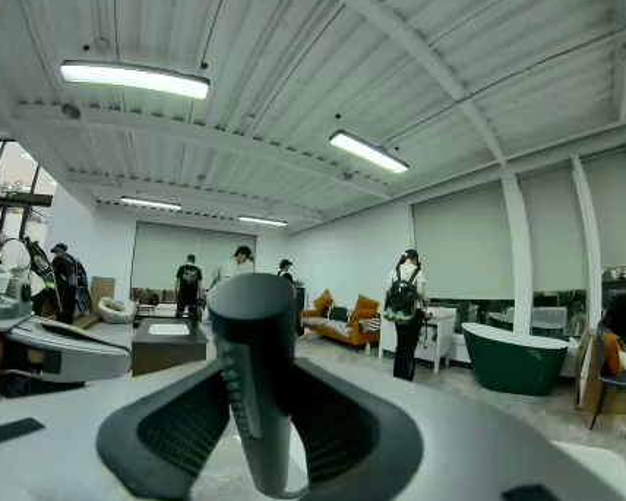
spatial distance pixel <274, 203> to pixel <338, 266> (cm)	195.9
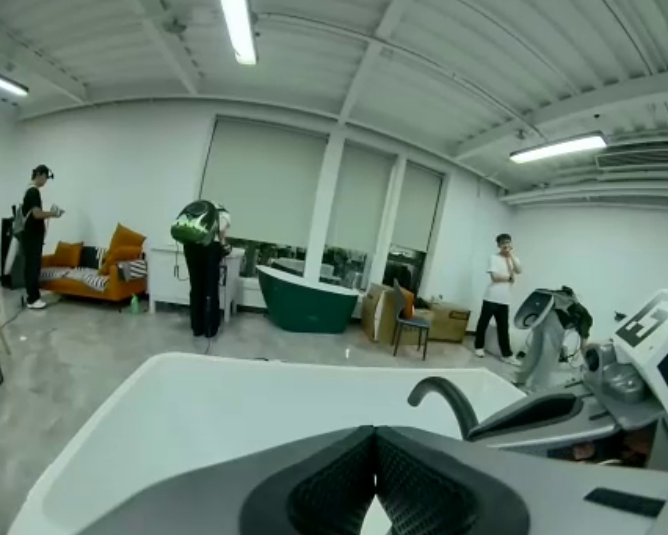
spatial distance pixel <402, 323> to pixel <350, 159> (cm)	231.7
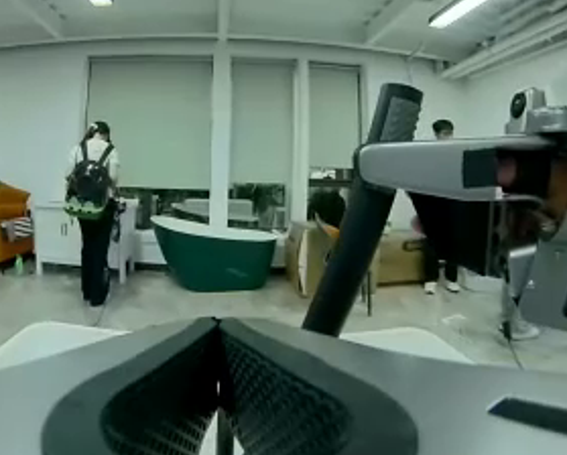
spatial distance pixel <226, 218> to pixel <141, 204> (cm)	101.5
